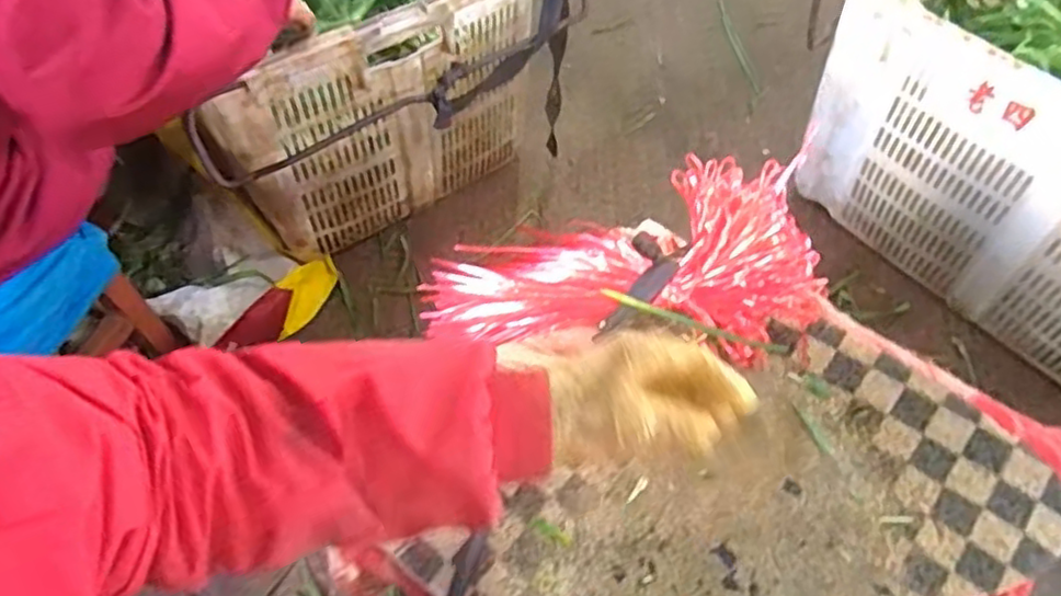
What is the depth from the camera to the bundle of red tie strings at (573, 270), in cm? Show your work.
Opposite edges: (432, 262), (819, 303)
True size across the view: about 35.2 cm
Apparent size = sqrt((819 - 432)^2 + (303 - 262)^2) = 389 px
Focal length: about 720 px
Distance from the camera = focal length * true size / apparent size = 720 * 35.2 / 389 = 65.2 cm
